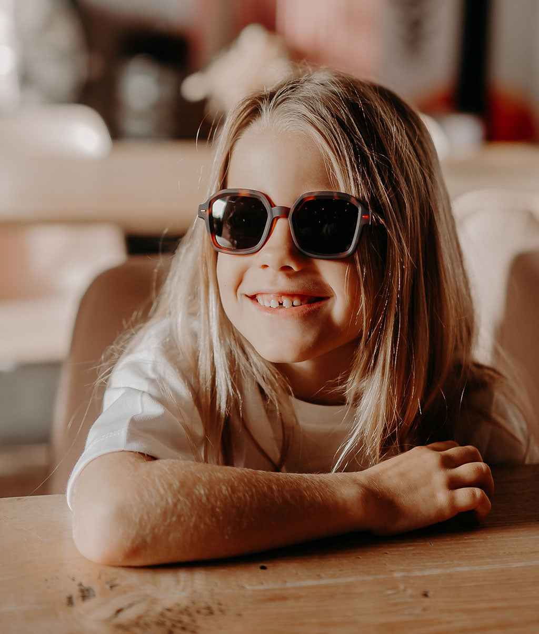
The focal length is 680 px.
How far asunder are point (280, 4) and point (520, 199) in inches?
99.2

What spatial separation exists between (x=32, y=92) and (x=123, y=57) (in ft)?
1.71

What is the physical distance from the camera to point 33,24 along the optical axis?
3.53 meters

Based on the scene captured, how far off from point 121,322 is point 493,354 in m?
0.69

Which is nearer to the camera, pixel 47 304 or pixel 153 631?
pixel 153 631

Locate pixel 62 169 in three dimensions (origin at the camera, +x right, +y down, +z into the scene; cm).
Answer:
(-69, -50, 229)

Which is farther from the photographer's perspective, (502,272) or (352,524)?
(502,272)

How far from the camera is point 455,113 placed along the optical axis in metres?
3.80

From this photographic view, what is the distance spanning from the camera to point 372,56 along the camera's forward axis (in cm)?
374

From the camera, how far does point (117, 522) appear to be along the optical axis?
0.57 meters

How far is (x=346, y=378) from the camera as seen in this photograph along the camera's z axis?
3.20 ft

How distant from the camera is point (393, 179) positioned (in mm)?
860

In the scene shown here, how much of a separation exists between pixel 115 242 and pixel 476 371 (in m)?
1.80

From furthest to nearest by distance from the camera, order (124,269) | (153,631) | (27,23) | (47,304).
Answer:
(27,23), (47,304), (124,269), (153,631)

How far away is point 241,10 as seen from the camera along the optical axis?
144 inches

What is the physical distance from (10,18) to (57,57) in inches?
11.6

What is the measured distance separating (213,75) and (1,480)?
7.19 ft

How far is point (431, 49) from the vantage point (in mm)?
3752

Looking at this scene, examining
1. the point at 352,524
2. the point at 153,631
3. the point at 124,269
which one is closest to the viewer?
the point at 153,631

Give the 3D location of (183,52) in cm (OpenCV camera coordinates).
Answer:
(-47, -144, 371)

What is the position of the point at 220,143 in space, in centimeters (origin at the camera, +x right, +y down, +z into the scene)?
(-7, -24, 93)

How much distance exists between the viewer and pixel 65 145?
9.18 ft
